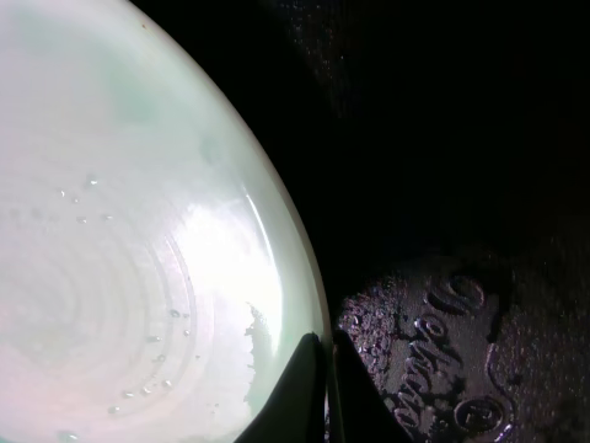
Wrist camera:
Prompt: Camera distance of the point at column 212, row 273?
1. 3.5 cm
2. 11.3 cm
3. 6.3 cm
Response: 2

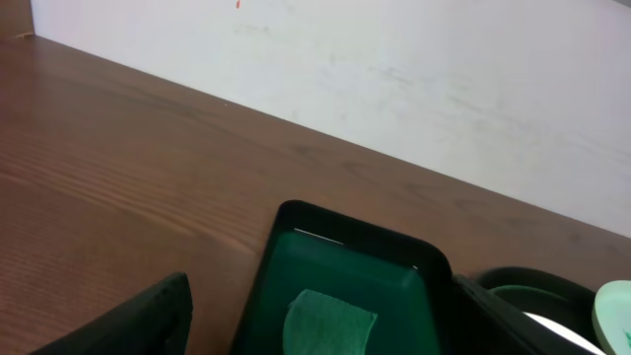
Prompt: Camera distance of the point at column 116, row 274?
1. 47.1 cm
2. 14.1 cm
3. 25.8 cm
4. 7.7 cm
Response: 3

